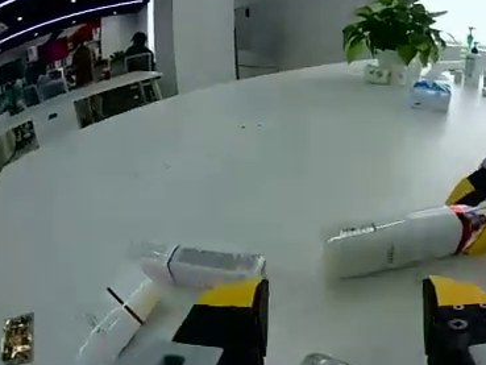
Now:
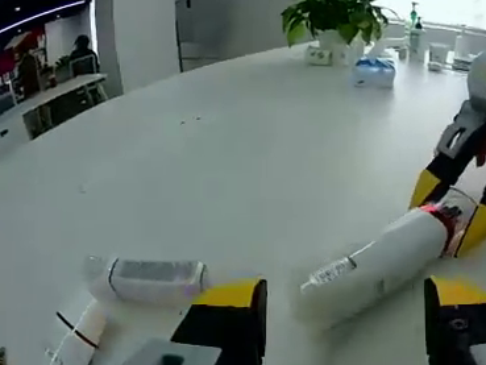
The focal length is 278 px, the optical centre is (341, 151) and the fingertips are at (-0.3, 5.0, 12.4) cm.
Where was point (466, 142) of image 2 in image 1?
out of view
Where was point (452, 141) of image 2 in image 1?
out of view
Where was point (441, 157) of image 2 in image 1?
[482, 171]
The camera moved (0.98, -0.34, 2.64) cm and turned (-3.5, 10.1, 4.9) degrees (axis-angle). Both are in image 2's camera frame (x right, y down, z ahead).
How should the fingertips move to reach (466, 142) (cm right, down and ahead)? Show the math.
Same point in image 1: out of view, so can't triangulate
Depth ≈ 23.9 cm
Right of the camera ≈ 11.6 cm
Down from the camera ≈ -0.8 cm
Offset = (right, down, depth) - fingertips = (11.6, -0.8, 23.9) - (-0.3, 5.0, 12.4) = (11.9, -5.8, 11.5) cm
Between the fingers? no
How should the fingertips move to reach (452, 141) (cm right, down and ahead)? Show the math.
Same point in image 1: out of view, so can't triangulate
Depth ≈ 25.0 cm
Right of the camera ≈ 10.5 cm
Down from the camera ≈ -0.9 cm
Offset = (right, down, depth) - fingertips = (10.5, -0.9, 25.0) - (-0.3, 5.0, 12.4) = (10.8, -5.9, 12.6) cm
Between the fingers? no
